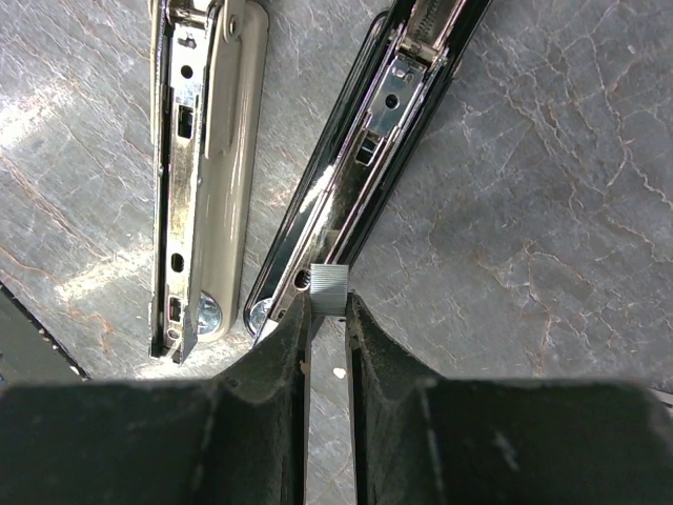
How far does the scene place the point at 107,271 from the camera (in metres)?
0.205

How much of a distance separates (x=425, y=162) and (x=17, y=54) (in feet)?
0.535

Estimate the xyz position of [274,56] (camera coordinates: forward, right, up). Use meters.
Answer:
(0.145, -0.021, 0.070)

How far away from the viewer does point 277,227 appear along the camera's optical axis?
178 mm

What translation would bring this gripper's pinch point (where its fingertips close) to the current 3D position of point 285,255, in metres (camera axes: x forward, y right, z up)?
(0.012, -0.017, 0.017)

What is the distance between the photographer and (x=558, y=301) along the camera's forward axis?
175 mm

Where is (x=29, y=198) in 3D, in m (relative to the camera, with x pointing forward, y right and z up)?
(0.190, -0.143, 0.026)

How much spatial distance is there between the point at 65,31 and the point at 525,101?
16.8 cm

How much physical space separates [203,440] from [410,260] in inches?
5.88

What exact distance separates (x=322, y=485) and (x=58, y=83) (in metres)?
0.263

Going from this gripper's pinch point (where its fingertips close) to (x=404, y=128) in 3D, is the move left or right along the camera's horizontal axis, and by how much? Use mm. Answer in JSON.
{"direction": "right", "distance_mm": 24}

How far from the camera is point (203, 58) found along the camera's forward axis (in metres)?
0.123

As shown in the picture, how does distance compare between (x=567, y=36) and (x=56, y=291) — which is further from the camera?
(x=56, y=291)

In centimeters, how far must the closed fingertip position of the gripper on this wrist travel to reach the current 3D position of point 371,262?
3.8

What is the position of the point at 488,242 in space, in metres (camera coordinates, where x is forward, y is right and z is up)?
(0.167, 0.062, 0.004)

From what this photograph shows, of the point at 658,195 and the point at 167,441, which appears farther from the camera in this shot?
the point at 658,195

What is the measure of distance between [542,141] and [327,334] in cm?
12.5

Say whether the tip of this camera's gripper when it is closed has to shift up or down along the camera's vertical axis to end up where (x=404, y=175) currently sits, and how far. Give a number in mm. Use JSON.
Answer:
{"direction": "up", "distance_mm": 48}

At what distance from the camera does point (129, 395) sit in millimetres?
34

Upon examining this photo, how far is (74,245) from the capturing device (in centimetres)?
20.0

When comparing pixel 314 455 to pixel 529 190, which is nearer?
pixel 529 190

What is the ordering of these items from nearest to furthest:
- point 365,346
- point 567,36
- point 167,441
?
point 167,441 < point 365,346 < point 567,36

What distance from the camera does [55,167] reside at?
18.0 centimetres

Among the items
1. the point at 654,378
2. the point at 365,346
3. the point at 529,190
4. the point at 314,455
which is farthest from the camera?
the point at 314,455

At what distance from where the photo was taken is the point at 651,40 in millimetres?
126

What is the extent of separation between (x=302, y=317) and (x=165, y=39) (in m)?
0.093

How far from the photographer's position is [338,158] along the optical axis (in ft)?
0.454
